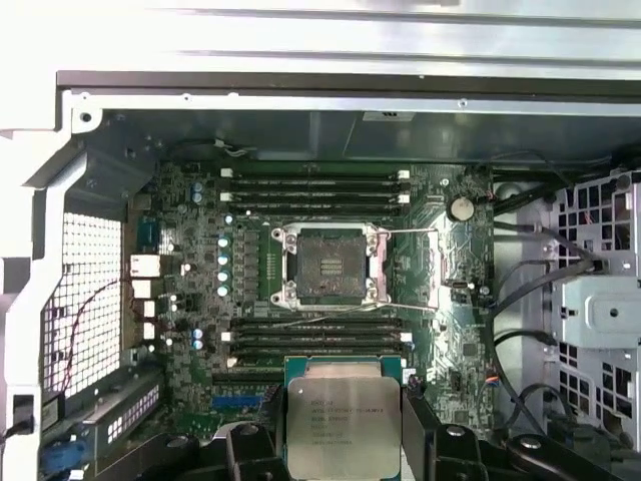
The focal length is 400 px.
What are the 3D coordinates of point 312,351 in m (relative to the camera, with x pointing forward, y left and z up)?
(0.340, 0.005, -0.090)

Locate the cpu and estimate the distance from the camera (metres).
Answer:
(343, 422), 0.149 metres

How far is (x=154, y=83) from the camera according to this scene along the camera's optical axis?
0.633 feet

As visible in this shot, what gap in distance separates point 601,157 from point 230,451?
33.5 cm

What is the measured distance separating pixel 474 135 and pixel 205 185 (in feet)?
0.72

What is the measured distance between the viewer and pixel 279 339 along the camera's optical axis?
340 millimetres

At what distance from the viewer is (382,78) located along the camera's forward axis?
19.6 cm

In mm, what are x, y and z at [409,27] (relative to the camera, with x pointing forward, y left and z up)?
(366, -83, 203)

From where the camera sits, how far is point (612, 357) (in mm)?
291

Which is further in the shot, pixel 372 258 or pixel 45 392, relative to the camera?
pixel 372 258

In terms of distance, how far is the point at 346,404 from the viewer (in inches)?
5.87

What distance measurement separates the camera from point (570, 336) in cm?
26.6

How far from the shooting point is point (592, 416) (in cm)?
31.1

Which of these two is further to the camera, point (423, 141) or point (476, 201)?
point (476, 201)

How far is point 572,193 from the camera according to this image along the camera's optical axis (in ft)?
1.11

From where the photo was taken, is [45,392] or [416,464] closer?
[416,464]

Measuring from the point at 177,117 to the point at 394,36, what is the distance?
0.24 m

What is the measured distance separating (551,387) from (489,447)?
0.912ft
